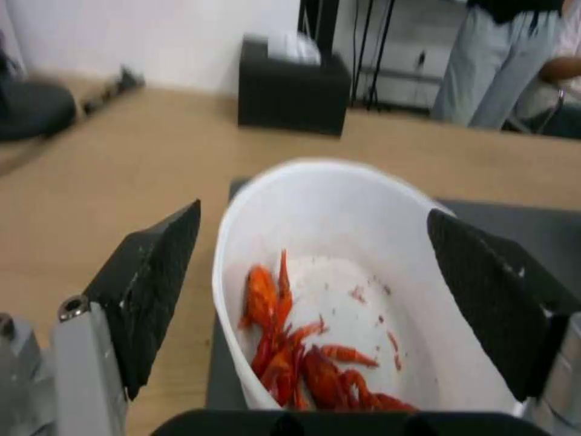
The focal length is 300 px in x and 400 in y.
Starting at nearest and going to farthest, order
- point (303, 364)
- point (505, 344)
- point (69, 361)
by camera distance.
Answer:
point (69, 361) → point (505, 344) → point (303, 364)

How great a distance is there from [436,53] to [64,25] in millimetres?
2798

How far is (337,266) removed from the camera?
0.34 metres

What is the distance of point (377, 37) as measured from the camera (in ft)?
8.25

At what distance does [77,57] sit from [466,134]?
85.7cm

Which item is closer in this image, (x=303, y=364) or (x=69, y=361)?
(x=69, y=361)

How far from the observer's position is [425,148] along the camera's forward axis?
61.1 cm

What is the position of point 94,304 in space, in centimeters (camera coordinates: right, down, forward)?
(-5.1, 1.7, 7.6)

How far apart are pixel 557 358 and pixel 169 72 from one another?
2.212 ft

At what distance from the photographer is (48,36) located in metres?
0.56

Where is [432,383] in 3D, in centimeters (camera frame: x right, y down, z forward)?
(12.9, 11.2, 26.3)

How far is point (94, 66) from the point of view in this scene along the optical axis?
23.36 inches

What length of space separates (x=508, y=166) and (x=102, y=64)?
0.85 m

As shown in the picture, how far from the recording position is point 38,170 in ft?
1.31

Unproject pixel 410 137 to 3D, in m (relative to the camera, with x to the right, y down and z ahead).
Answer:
(0.260, -0.130, 0.631)

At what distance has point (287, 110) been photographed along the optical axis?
0.54 metres

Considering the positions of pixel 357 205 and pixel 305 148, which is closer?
pixel 357 205

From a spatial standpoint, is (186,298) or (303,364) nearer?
(303,364)

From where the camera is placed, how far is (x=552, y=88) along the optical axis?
1605 mm

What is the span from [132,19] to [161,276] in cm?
61.2

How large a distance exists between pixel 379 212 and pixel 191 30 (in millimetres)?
477

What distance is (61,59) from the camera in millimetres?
583

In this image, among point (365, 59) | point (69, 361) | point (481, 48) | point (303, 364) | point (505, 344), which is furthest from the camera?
point (365, 59)
